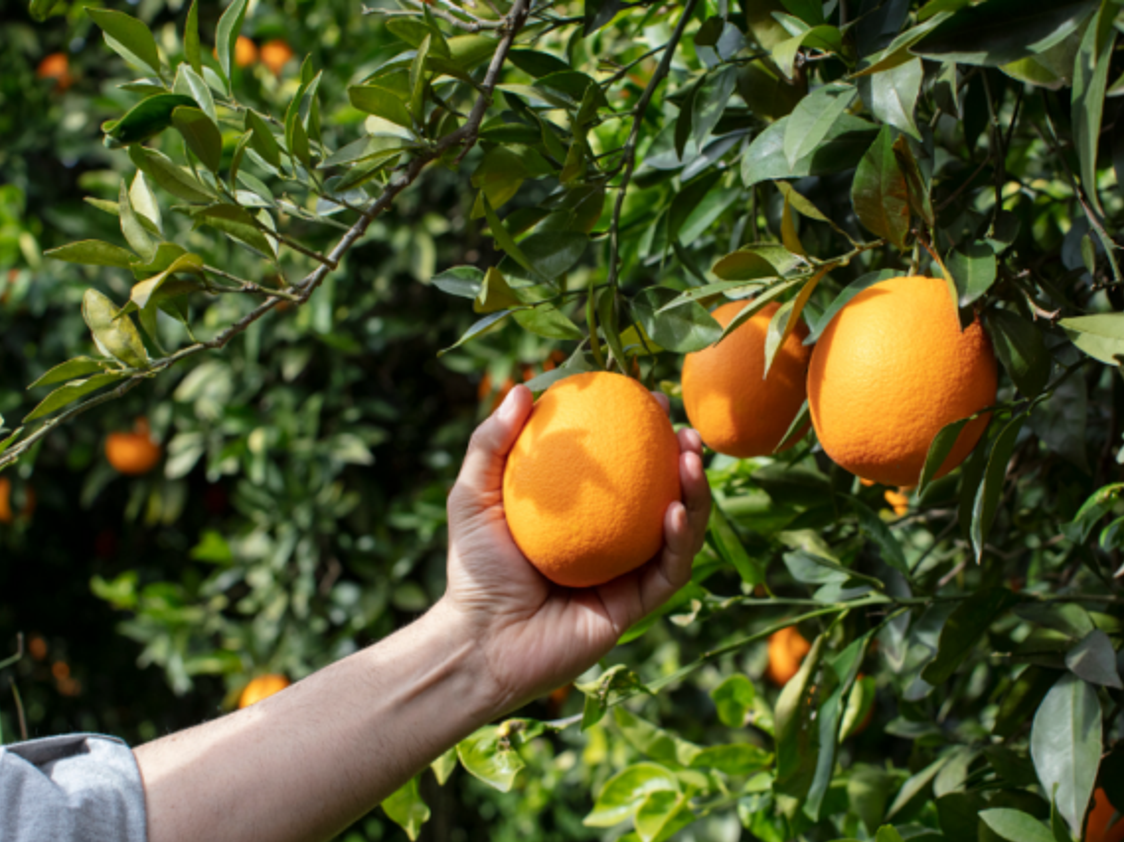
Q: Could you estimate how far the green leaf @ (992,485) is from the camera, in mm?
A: It's about 493 mm away.
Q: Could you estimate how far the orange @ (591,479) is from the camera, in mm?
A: It's about 551 mm away.
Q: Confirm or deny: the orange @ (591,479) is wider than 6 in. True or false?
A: false
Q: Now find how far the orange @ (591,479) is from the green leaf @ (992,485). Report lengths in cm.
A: Somewhere around 16.1 cm.
